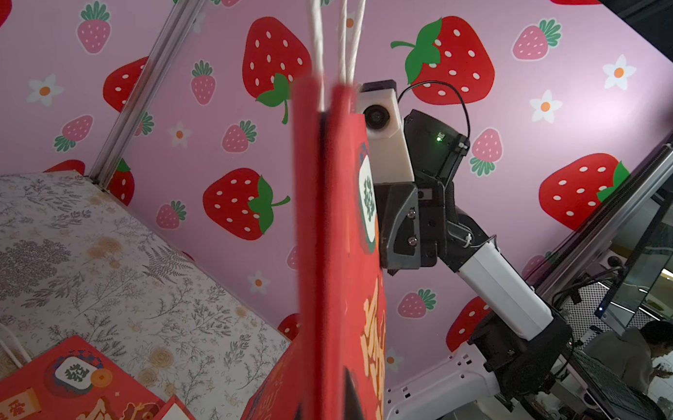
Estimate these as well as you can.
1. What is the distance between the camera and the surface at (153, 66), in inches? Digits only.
29.3
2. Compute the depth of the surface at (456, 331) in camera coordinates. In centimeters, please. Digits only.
74.8
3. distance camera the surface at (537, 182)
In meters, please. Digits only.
0.661
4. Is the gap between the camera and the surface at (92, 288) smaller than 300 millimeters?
No
